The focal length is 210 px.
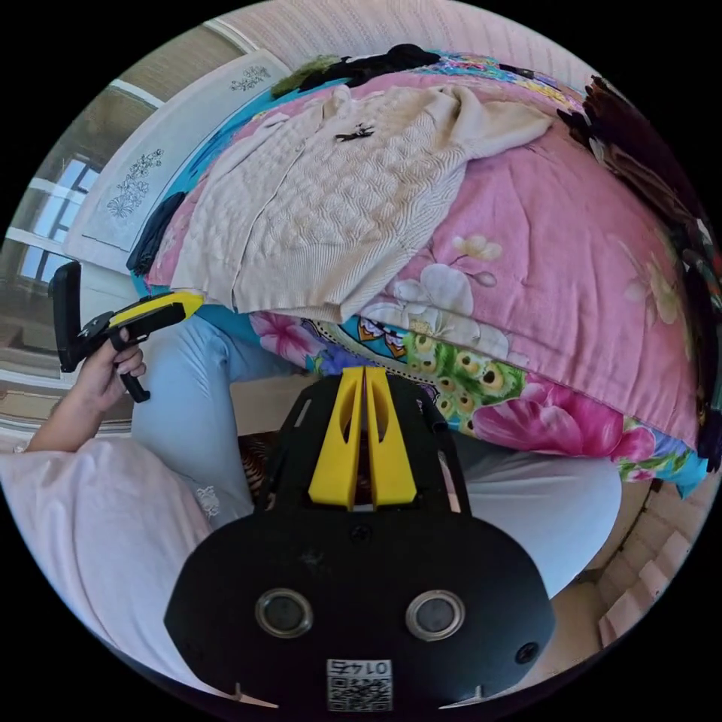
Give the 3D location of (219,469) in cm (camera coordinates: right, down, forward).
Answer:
(-19.4, 14.1, 23.7)

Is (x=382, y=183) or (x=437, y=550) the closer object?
(x=437, y=550)

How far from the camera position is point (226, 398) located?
0.346 m

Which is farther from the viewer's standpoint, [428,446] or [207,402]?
[207,402]

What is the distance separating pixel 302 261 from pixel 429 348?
0.503 ft

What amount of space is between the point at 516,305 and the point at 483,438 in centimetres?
14.1

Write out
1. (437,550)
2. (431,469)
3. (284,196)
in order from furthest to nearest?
(284,196) → (431,469) → (437,550)

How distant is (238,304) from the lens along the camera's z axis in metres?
0.261

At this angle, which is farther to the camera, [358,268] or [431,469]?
[358,268]

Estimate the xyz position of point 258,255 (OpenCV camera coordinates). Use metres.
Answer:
(-0.125, -0.139, 0.223)

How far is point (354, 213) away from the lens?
0.172 metres

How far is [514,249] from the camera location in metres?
0.135

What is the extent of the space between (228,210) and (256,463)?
1.396ft

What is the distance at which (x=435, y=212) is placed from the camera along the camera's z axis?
0.150 meters

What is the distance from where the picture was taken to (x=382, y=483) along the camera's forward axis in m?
0.062

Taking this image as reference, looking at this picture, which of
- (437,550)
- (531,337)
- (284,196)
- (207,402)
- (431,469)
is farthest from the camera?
(207,402)

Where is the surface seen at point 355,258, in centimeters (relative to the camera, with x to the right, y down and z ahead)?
(-0.4, -9.6, 17.2)

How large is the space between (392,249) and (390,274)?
22mm

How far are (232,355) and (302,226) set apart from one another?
14.43 inches

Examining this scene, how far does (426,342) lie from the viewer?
0.182 meters

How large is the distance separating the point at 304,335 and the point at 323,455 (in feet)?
0.675

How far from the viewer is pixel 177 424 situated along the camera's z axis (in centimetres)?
23.6

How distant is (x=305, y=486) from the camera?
0.060 m
